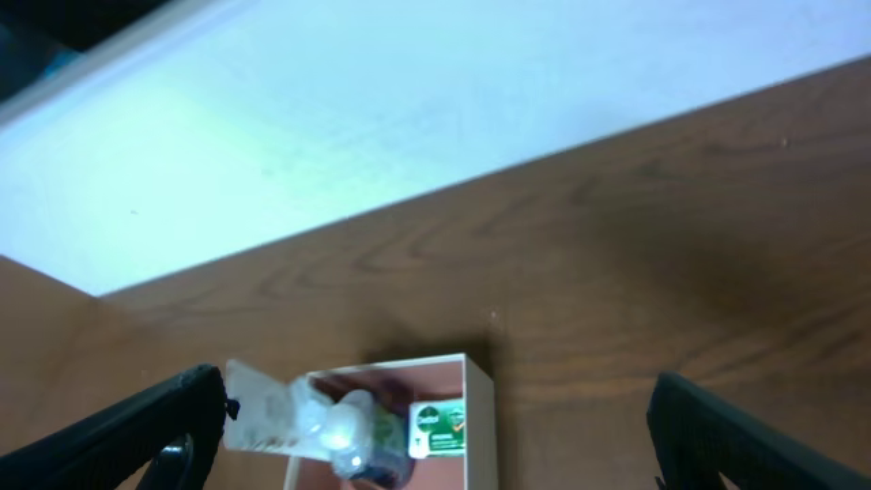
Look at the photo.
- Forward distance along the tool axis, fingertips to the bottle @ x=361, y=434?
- 22.3 centimetres
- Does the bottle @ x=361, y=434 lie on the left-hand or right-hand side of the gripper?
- Left
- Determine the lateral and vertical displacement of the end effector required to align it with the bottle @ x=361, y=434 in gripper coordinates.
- Left by 6.6 centimetres; down by 25.7 centimetres
